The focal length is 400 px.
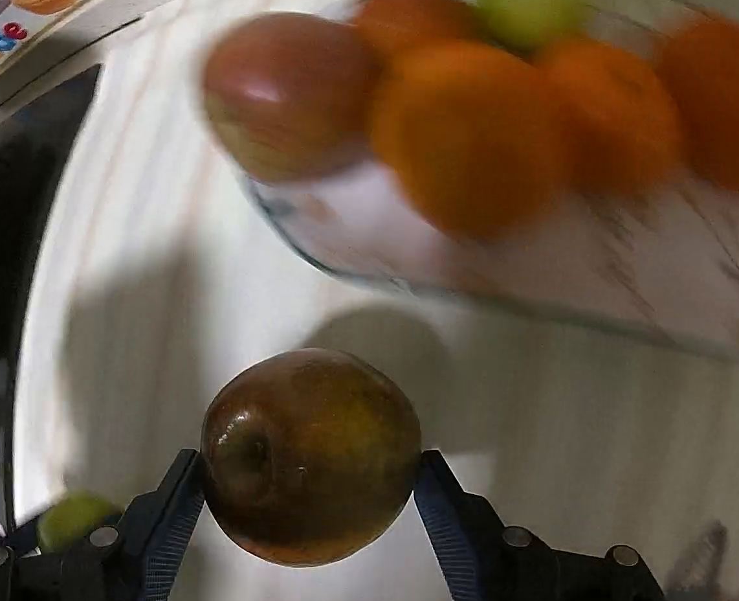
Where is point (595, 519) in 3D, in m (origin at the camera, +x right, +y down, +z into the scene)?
(0.094, 0.081, 0.123)

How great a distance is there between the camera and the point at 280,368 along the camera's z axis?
10.2 centimetres

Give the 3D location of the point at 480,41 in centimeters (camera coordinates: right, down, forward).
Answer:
(4.7, -10.3, 13.0)

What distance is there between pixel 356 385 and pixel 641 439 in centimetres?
12.1

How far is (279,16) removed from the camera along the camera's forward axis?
0.109 meters

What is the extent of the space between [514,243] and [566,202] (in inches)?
1.22

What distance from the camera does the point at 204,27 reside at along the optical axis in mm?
222

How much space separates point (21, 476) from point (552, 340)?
0.347 metres

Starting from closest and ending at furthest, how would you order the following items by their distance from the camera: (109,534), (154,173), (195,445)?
(109,534) → (195,445) → (154,173)

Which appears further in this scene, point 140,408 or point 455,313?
point 140,408

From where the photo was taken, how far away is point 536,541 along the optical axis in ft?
0.223

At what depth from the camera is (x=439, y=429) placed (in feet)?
0.472

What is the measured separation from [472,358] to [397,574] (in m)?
0.092

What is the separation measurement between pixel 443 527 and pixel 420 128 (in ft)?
0.345

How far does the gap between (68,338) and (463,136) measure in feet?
0.781

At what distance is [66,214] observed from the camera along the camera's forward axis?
217mm

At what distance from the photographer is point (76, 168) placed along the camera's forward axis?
8.83 inches

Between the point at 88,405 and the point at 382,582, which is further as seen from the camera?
the point at 88,405

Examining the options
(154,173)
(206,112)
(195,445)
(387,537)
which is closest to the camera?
(206,112)

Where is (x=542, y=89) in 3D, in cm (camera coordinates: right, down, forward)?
(5.5, -6.5, 10.2)

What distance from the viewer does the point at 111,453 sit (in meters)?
0.173

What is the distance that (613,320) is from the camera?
0.137 m

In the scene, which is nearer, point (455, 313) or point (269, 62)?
point (269, 62)
